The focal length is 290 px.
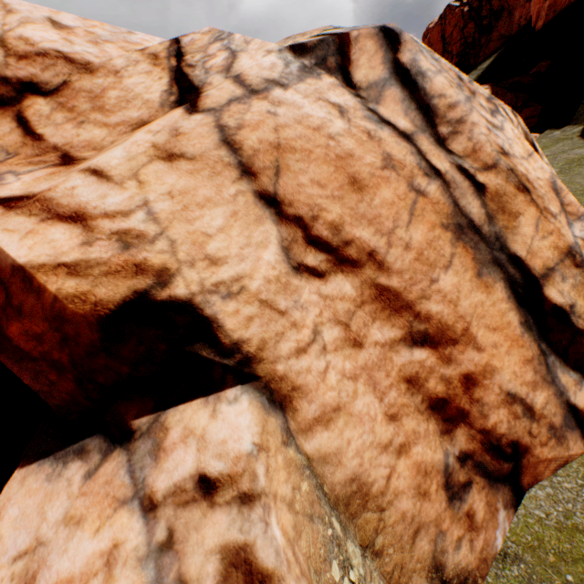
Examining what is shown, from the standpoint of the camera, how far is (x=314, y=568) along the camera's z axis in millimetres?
2209

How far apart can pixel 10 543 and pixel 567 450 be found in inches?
261

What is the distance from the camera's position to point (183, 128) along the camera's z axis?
358 cm

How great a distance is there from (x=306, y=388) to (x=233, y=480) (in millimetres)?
1139

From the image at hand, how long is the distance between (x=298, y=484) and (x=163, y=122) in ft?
13.9

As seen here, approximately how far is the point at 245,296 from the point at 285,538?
2.05 metres

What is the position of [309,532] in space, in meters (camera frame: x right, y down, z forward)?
(0.15, 1.96, 2.38)

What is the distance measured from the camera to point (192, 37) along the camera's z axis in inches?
193

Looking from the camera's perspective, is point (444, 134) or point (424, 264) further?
point (444, 134)

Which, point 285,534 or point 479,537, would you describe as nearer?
point 285,534

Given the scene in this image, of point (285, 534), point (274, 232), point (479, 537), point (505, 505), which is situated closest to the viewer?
point (285, 534)

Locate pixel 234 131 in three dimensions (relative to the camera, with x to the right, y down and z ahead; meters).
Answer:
(-0.72, -2.01, 3.67)

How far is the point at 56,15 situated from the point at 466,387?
8.53m

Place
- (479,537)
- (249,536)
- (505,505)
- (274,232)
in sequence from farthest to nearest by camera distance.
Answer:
(505,505)
(479,537)
(274,232)
(249,536)

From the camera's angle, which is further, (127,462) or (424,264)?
(424,264)

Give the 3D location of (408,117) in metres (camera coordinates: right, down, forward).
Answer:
(1.92, -2.88, 4.81)

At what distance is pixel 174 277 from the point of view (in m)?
2.86

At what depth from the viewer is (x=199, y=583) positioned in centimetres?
188

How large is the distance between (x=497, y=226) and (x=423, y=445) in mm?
3520

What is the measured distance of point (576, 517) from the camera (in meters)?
3.81

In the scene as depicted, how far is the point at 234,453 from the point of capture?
2.38 meters

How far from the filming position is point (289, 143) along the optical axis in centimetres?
381

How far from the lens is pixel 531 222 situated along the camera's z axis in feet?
16.0
